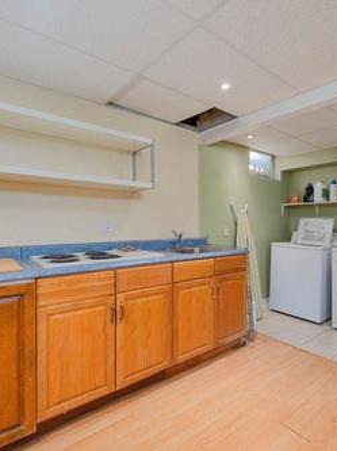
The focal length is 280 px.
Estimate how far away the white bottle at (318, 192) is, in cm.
386.1
